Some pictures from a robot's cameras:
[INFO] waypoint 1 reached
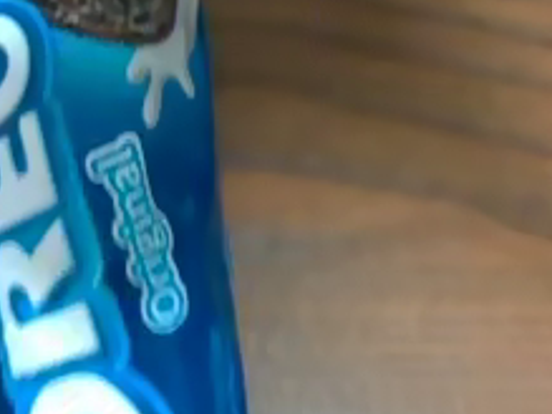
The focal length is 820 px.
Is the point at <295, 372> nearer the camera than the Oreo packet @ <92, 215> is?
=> no
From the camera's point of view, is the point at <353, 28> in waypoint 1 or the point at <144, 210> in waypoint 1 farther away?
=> the point at <353, 28> in waypoint 1
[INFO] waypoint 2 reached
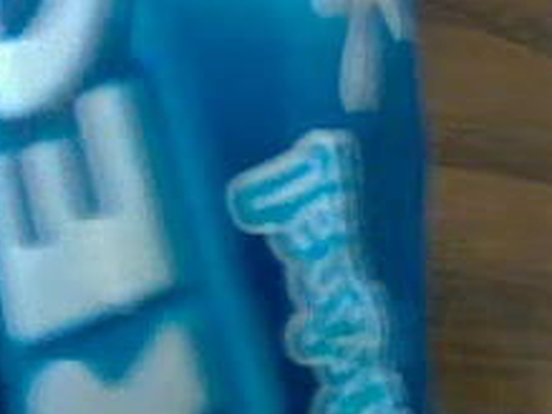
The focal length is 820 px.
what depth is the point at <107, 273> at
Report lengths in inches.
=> The point at <107, 273> sits about 2.3 in away.
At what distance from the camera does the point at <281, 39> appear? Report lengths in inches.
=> Roughly 2.3 in from the viewpoint.
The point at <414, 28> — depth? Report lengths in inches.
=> The depth is 4.0 in.
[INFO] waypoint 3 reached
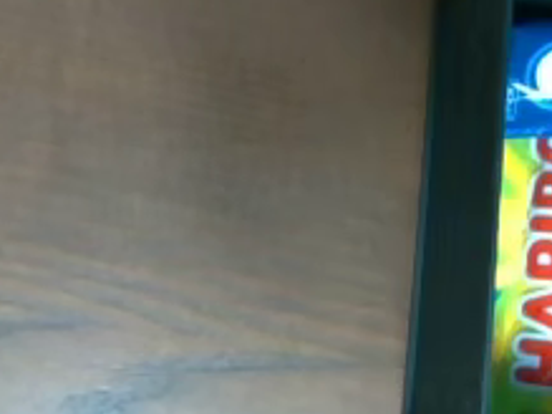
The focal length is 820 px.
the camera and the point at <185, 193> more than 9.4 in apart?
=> yes
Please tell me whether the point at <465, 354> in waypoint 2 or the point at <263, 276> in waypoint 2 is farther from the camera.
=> The point at <465, 354> in waypoint 2, it's more distant.
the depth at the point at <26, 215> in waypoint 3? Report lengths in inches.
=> About 12.6 in from the camera.
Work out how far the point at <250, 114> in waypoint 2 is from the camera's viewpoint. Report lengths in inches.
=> Depth: 2.3 in.
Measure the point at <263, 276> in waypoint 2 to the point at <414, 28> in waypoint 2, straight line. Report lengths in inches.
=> I'd say 2.1 in.
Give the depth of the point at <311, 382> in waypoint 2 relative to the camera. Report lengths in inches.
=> Maybe 2.4 in.
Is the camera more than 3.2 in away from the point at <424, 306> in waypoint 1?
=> yes
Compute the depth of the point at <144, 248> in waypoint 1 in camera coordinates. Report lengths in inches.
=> That's 5.2 in.
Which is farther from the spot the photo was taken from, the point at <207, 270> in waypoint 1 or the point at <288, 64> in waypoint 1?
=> The point at <288, 64> in waypoint 1.
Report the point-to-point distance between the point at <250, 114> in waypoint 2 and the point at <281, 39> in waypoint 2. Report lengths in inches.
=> Straight line: 0.2 in.
